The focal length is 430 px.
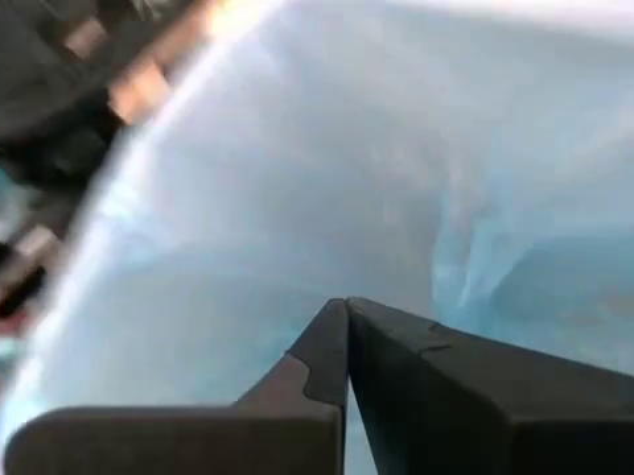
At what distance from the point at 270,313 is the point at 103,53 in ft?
0.485

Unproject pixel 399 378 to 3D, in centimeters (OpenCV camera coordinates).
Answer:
(1.3, 2.2, 6.6)

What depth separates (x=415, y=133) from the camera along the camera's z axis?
0.715ft

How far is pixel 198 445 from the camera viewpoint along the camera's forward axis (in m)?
0.036

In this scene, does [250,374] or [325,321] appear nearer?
[325,321]

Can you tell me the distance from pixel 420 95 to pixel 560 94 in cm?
6.3

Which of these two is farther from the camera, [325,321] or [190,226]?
[190,226]

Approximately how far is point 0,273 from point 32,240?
0.068 ft

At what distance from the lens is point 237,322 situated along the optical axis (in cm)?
22.4

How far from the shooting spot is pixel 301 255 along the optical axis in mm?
226

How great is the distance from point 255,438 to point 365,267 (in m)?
0.190

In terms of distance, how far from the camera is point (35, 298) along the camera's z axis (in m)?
0.220

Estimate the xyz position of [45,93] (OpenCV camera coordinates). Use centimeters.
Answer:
(-11.4, -6.1, 17.5)

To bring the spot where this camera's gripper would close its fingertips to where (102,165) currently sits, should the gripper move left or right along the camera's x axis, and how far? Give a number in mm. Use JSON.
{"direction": "left", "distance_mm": 116}

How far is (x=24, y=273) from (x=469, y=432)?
23.7 centimetres

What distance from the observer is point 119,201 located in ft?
0.704

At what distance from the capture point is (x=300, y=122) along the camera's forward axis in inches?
8.86

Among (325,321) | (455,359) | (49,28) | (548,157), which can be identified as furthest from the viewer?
(548,157)

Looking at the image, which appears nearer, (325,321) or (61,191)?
(325,321)

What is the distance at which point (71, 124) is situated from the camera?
194mm

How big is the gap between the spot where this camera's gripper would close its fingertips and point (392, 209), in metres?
0.123

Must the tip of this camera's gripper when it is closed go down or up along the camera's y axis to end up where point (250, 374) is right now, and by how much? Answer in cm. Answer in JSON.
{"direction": "down", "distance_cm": 5.1}

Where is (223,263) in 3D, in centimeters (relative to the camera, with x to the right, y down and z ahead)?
(-5.0, 1.4, 22.6)

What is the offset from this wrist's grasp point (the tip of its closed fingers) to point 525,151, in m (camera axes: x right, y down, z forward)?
(0.092, -0.060, 0.097)

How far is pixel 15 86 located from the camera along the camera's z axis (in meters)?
0.167

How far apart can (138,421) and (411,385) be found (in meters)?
0.041

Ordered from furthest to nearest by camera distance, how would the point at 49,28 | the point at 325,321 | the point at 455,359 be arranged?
the point at 49,28 → the point at 325,321 → the point at 455,359
